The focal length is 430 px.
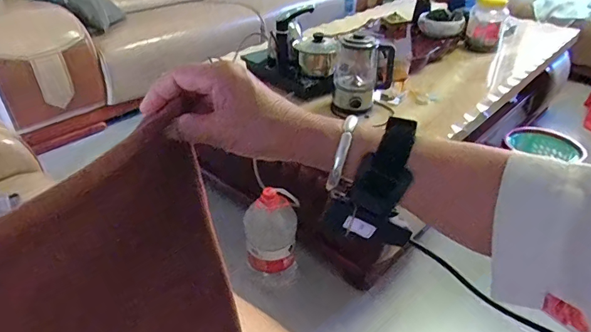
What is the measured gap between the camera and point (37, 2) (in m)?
2.117

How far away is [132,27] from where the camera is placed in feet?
7.900

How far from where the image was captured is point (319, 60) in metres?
1.476

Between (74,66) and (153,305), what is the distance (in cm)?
192.8

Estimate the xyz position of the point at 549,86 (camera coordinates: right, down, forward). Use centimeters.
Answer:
(129.5, -40.8, 217.5)

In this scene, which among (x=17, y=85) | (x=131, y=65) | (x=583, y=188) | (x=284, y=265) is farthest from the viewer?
(x=131, y=65)

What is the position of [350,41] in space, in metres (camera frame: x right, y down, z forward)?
(0.178, -0.405, 1.398)

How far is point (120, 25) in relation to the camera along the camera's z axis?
8.037 feet

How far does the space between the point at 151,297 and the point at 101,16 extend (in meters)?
2.218

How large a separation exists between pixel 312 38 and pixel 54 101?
4.184ft

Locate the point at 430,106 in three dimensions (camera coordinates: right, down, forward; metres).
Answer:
(0.470, -0.205, 1.485)

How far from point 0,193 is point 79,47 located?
1314 mm

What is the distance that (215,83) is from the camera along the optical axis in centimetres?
31.6

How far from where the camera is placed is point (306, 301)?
54.31 inches

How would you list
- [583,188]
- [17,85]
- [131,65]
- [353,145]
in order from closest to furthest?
[583,188] < [353,145] < [17,85] < [131,65]

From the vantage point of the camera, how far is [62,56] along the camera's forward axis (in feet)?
6.293

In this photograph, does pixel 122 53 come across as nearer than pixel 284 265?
No

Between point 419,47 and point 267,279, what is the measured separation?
1.533 metres

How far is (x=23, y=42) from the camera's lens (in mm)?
1842

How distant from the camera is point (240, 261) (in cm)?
143.3

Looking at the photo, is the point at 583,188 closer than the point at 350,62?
Yes

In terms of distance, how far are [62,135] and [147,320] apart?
1.985 meters

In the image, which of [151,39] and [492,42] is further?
[151,39]
